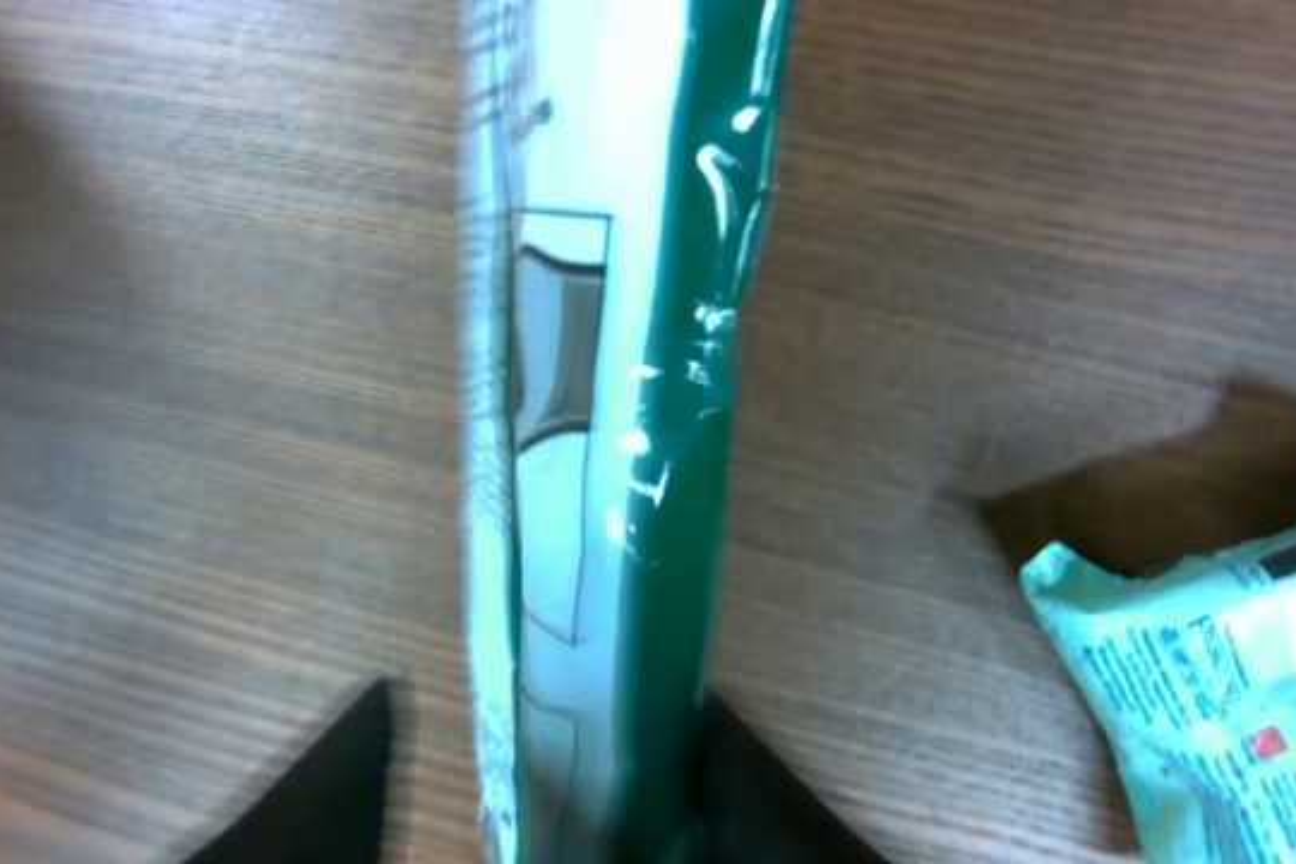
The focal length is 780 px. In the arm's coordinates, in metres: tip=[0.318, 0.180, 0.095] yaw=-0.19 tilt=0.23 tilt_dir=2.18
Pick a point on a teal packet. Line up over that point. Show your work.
Teal packet: at (1186, 644)
Where the gripper would land: (612, 457)
Gap right in the image ≈ 0.116 m
Gap up in the image ≈ -0.021 m
Image right, in the arm's axes = (cos(yaw), sin(yaw)) = (cos(-0.19), sin(-0.19)) = (0.982, -0.189)
Image up, in the arm's axes = (-sin(yaw), cos(yaw)) = (0.189, 0.982)
Move = gap right × image right + gap up × image up = 0.116 × (0.982, -0.189) + (-0.021) × (0.189, 0.982) = (0.110, -0.043) m
New position = tip + move = (0.318, 0.180) + (0.110, -0.043) = (0.428, 0.137) m
Distance to move = √(0.110² + (-0.043)²) = 0.118 m
Lined up before the move (within 0.02 m)? 0.118 ≥ 0.02, so no
